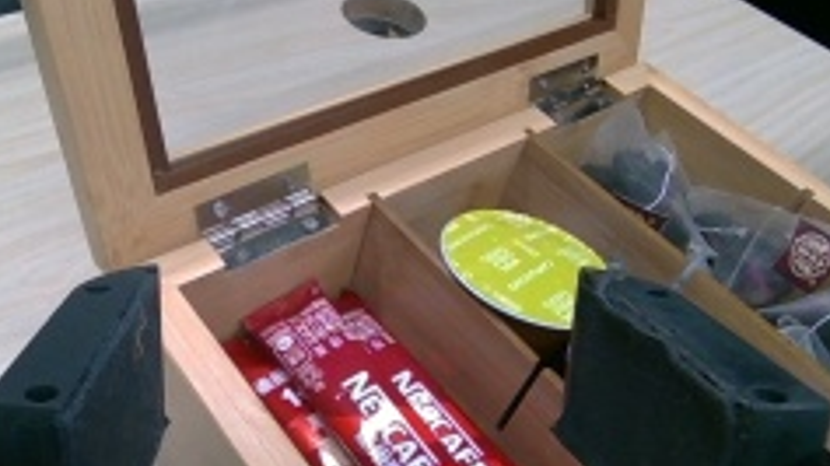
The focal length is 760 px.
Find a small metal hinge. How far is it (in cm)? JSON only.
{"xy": [271, 211], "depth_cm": 21.9}
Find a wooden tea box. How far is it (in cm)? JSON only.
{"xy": [362, 71], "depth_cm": 23.4}
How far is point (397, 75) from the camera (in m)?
0.241
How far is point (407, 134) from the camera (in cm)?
24.1
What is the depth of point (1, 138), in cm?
33.4
